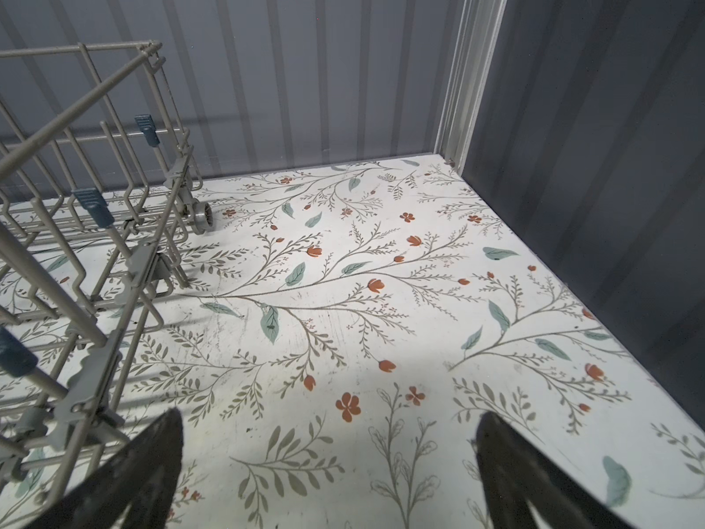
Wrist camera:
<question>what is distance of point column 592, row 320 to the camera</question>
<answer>25.4 cm.</answer>
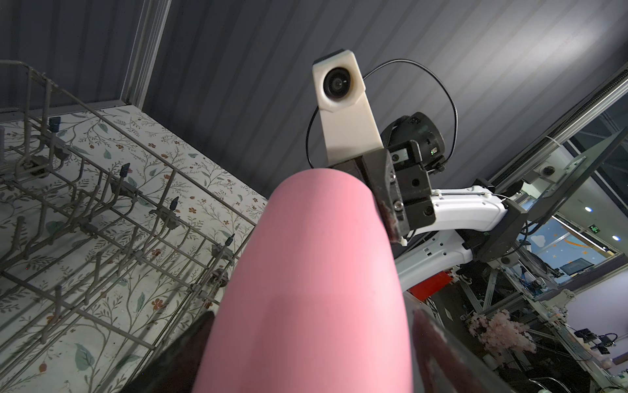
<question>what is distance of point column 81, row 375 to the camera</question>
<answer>25.3 cm.</answer>
